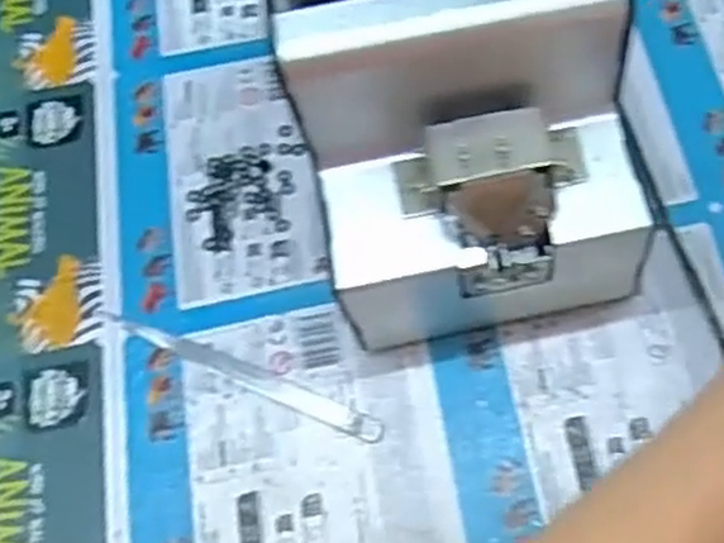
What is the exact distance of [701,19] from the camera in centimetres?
45.3

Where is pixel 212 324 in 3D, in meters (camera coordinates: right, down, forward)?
(-0.066, 0.023, 0.432)

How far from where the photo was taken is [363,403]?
15.96 inches

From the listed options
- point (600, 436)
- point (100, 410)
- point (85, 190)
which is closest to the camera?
point (600, 436)

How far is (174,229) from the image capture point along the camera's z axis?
45.2cm

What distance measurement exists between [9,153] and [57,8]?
93mm

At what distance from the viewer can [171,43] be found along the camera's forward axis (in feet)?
1.64

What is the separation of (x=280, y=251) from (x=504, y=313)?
0.11 meters

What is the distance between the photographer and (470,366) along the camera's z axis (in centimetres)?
40.5

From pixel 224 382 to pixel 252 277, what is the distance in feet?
0.17

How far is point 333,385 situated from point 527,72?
0.535 ft

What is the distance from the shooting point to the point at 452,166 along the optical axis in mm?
326

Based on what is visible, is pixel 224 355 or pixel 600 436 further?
pixel 224 355

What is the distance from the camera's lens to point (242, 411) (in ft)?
1.36

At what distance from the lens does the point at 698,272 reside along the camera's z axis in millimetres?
401

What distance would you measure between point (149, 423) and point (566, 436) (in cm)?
18.2

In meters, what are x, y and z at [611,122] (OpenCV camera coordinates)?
(0.100, -0.059, 0.345)

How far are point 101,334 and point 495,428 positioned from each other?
185mm

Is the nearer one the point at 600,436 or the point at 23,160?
the point at 600,436

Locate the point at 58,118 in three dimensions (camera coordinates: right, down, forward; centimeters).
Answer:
(-15.3, -8.0, 48.7)

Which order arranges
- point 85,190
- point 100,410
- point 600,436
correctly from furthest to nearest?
point 85,190 > point 100,410 > point 600,436

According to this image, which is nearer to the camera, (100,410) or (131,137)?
(100,410)

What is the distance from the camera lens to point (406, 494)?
0.39 m
